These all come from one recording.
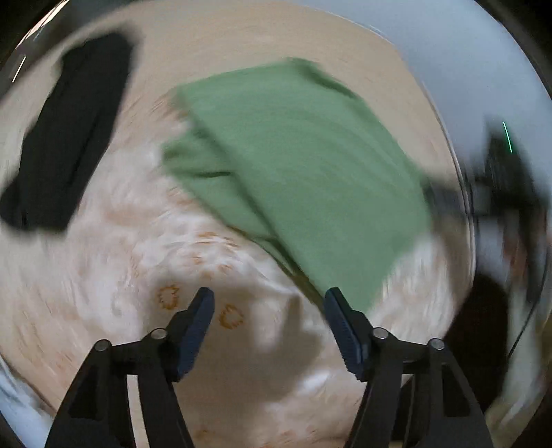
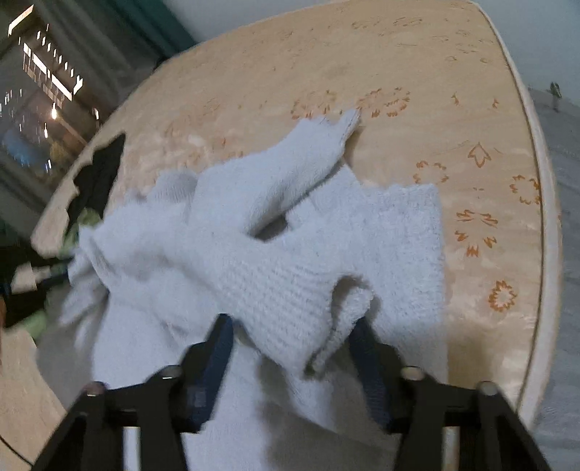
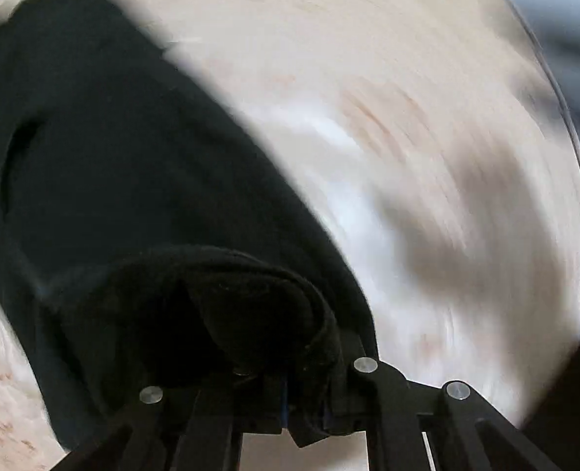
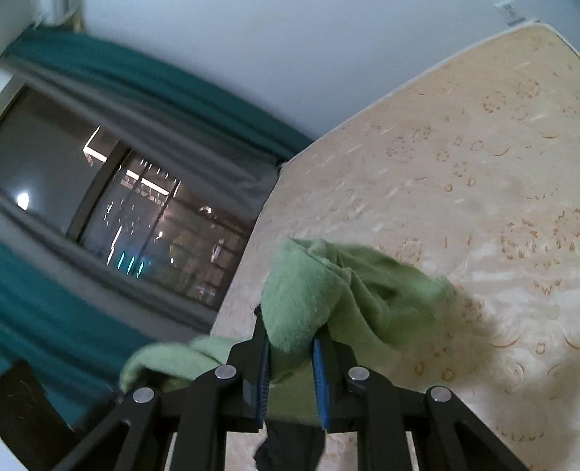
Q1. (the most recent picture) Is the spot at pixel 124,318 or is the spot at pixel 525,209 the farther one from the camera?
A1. The spot at pixel 124,318.

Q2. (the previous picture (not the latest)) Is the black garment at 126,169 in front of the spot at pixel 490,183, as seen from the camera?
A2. Yes.

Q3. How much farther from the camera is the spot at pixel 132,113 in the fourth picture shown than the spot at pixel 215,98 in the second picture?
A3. 599 millimeters.

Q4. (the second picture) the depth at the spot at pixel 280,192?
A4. About 202 millimeters.

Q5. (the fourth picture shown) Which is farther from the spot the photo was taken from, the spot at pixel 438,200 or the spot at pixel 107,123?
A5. The spot at pixel 107,123.

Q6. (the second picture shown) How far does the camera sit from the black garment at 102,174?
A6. About 537 millimeters.

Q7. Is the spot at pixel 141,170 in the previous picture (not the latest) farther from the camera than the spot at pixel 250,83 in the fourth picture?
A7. No.

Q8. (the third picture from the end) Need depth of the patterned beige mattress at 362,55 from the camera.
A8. About 335 millimeters.

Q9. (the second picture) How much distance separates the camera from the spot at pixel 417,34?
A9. About 320 millimeters.

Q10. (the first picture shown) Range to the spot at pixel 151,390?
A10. About 51 millimeters.

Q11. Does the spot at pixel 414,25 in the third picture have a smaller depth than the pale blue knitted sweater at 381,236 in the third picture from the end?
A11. No.

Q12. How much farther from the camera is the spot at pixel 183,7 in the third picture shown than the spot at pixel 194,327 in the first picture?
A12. 100 millimeters.

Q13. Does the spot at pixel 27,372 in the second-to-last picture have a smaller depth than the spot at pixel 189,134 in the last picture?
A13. Yes.

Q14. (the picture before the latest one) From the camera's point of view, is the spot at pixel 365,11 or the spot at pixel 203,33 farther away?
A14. The spot at pixel 365,11.

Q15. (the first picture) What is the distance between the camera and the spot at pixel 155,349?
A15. About 66 millimeters.

